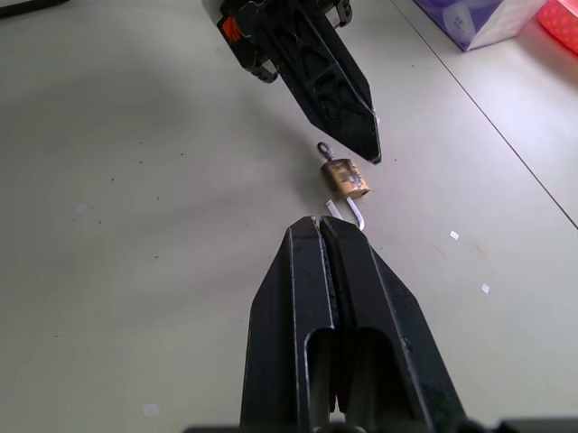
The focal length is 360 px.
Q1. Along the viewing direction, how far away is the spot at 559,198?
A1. 241 mm

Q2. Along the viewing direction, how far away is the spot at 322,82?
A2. 156 mm

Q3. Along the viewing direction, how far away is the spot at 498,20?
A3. 281 mm

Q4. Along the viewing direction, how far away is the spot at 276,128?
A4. 232 mm

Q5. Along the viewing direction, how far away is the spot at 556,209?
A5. 241 mm

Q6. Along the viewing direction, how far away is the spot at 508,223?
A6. 226 mm

